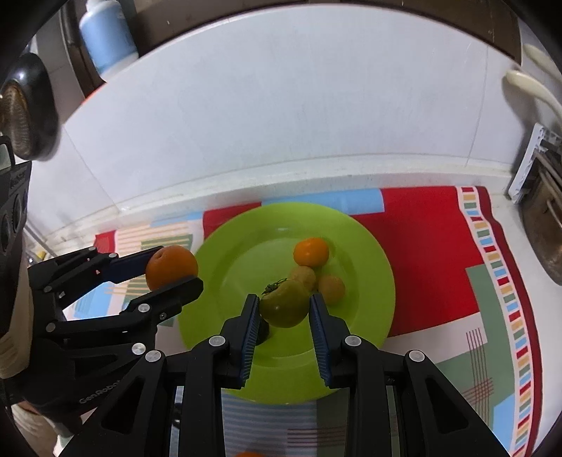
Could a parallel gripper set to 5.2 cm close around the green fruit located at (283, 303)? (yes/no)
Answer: yes
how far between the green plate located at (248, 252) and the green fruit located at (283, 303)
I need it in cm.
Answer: 14.2 cm
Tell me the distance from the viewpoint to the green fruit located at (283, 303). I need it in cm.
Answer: 10.9 cm
